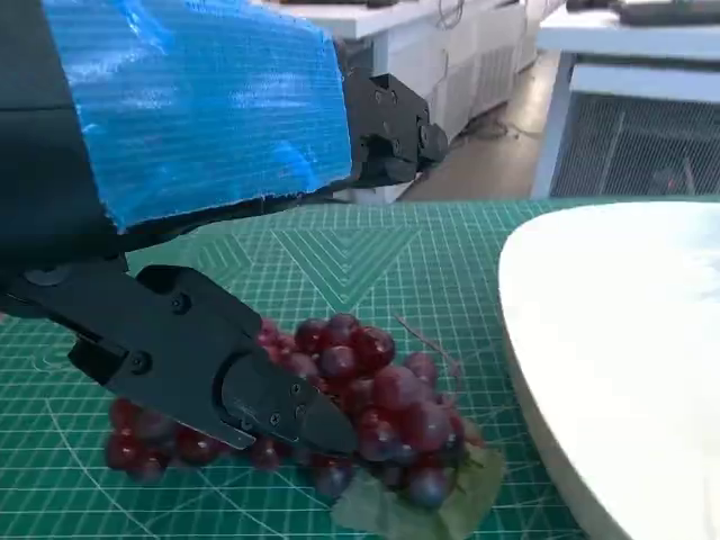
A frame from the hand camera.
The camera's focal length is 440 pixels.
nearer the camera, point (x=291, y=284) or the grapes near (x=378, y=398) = grapes near (x=378, y=398)
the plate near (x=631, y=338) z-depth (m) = 0.250
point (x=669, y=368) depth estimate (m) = 0.233
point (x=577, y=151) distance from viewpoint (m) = 1.427
